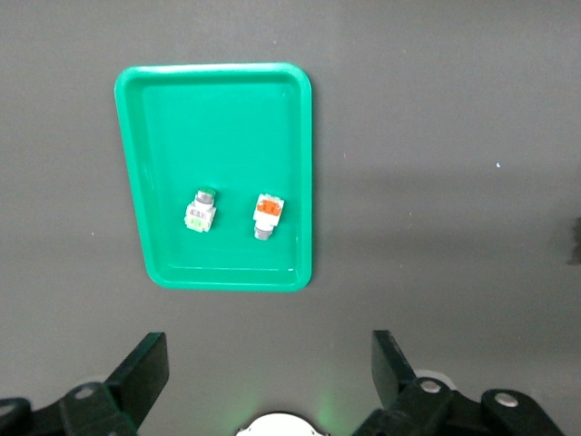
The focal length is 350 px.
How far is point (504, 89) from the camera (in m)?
0.456
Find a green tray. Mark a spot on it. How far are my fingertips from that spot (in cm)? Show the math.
Where the fingertips would meet: pixel (271, 354), depth ~ 16.4 cm
Green tray: pixel (218, 127), depth ~ 50.1 cm
Forward = object depth - fingertip depth = 50.1 - 16.4 = 33.7 cm
Right of the fingertips ~ -9.7 cm
Down from the fingertips ~ -19.7 cm
Straight-line distance = sqrt(forward**2 + right**2 + down**2) = sqrt(33.7**2 + (-9.7)**2 + (-19.7)**2) = 40.2 cm
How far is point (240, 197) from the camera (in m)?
0.537
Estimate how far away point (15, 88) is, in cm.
50.3
